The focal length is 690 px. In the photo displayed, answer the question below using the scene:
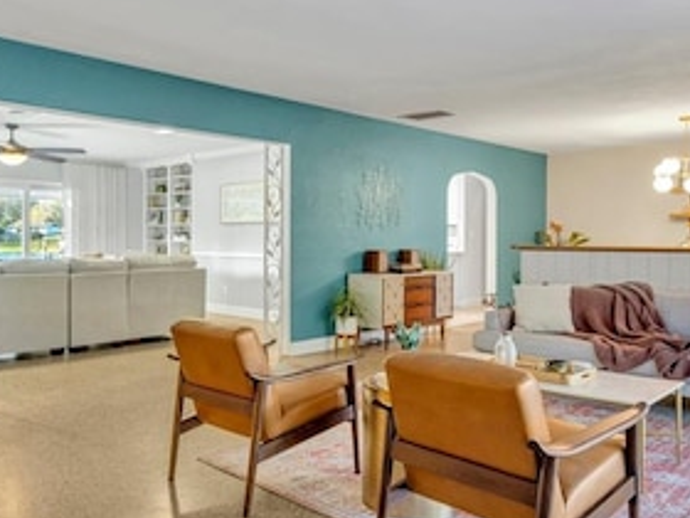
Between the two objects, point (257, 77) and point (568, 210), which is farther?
point (568, 210)

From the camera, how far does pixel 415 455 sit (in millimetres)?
2381

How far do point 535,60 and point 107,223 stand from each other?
8.00 metres

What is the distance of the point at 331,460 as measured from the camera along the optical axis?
12.0 feet

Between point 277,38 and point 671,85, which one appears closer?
point 277,38

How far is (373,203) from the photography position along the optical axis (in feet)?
24.9

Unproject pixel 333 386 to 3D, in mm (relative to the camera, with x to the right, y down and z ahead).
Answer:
(-66, 598, 3318)

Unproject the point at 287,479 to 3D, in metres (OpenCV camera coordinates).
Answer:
(-0.29, 1.05, 3.34)

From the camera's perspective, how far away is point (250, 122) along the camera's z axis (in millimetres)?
6173

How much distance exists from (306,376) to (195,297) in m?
4.68

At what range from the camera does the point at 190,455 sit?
12.1 feet

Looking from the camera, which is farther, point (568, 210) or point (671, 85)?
point (568, 210)

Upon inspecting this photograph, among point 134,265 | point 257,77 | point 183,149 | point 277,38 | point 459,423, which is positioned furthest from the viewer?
point 183,149

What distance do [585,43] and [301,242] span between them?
3.17m

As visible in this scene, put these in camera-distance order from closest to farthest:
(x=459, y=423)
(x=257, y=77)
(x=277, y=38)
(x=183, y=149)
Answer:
(x=459, y=423)
(x=277, y=38)
(x=257, y=77)
(x=183, y=149)

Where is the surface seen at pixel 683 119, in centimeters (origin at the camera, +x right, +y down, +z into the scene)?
(364, -152, 776)

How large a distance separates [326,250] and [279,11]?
3383 millimetres

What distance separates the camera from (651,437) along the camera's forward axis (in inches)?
164

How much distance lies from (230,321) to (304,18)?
5.43m

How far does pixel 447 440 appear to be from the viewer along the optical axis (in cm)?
229

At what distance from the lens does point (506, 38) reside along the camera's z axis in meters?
4.62

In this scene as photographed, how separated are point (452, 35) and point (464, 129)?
389 cm

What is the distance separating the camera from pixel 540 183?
10713mm
